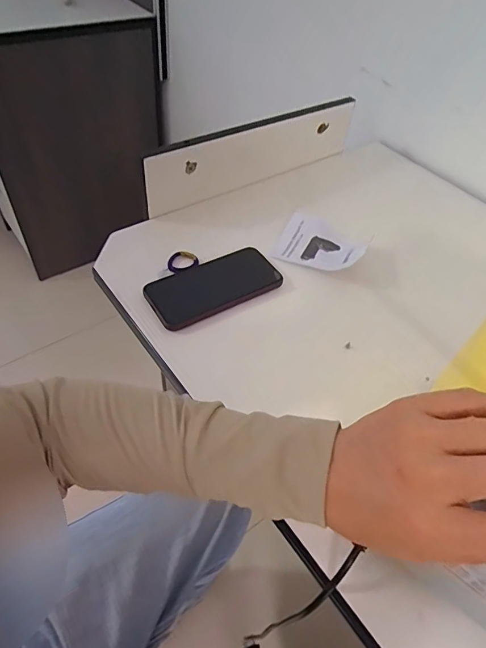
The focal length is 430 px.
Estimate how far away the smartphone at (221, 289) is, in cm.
52.9
